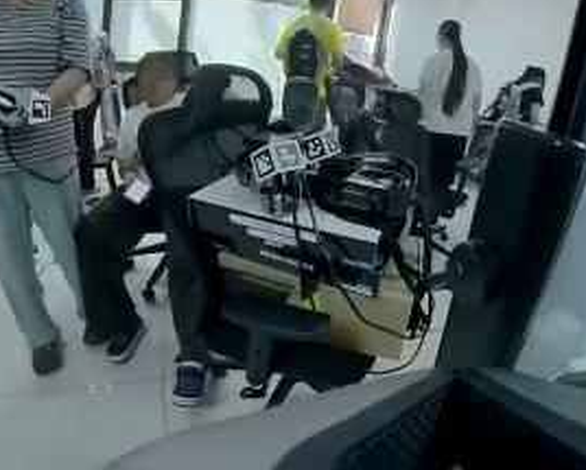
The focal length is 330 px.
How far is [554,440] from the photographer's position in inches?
1.96

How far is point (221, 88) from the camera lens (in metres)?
0.930

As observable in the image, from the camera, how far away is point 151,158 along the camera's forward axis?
80.1cm

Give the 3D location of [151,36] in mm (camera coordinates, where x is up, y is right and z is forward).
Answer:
(2000, -1648, 3364)

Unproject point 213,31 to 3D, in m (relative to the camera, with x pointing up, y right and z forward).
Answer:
(2.197, -1.042, 3.537)

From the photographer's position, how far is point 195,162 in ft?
3.004

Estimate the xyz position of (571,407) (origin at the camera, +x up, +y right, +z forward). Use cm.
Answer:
(-4.6, 6.2, 5.7)

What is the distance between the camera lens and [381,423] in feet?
0.237

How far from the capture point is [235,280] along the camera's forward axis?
0.966 meters

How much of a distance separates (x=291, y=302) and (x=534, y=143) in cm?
86.3

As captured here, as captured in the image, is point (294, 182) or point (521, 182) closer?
point (521, 182)

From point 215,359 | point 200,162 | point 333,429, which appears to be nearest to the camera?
point 333,429

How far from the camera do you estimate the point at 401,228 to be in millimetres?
824

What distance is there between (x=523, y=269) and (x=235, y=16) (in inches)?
168.10

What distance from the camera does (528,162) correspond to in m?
0.088

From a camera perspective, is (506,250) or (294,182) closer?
(506,250)

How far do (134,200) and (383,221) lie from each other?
3.604ft

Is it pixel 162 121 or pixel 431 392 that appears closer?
pixel 431 392

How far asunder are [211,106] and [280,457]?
3.144 ft

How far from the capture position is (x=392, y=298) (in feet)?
2.640

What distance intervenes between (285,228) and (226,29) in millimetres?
3659

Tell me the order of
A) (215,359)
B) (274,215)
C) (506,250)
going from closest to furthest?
(506,250)
(274,215)
(215,359)

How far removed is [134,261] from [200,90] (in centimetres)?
137.4
